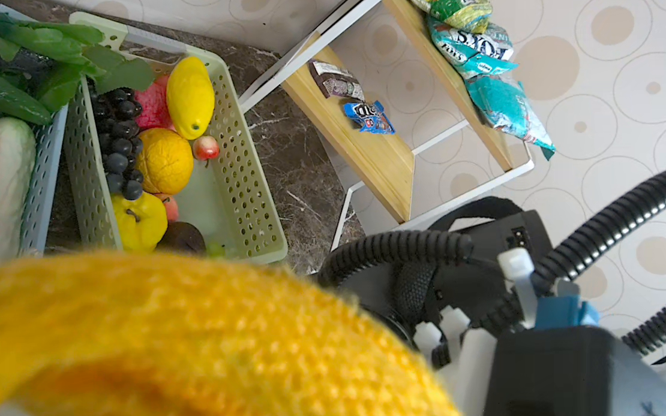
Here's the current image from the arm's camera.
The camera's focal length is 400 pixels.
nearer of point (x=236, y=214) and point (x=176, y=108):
point (x=176, y=108)
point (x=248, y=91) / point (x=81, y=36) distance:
39 centimeters
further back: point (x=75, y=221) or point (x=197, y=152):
point (x=197, y=152)
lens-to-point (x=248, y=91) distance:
74 centimeters
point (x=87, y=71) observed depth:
39 centimeters
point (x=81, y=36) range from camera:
36 centimeters
